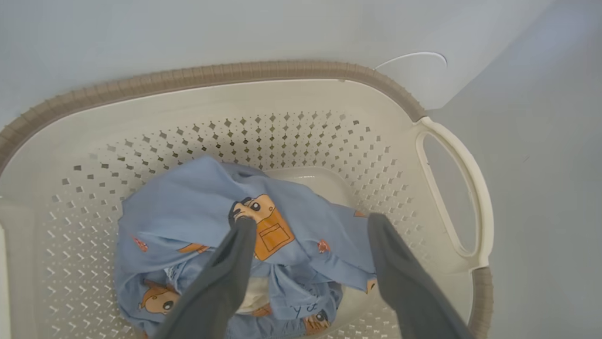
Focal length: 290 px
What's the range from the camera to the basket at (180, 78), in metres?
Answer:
Around 0.189 m.
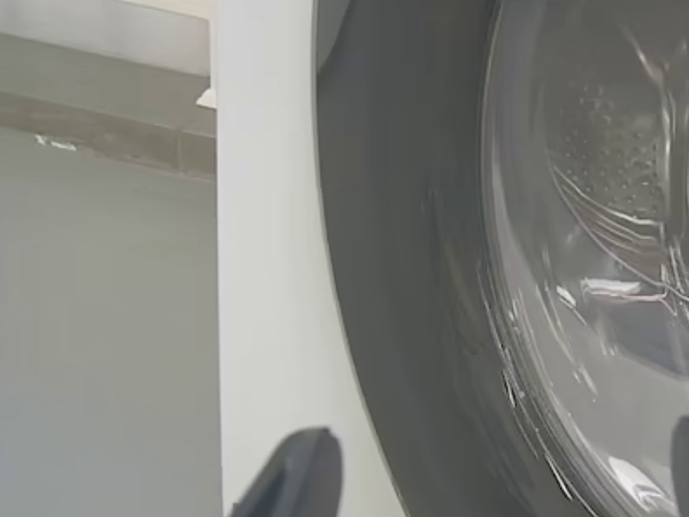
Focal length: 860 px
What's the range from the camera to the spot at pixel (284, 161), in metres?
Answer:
Around 0.450 m.
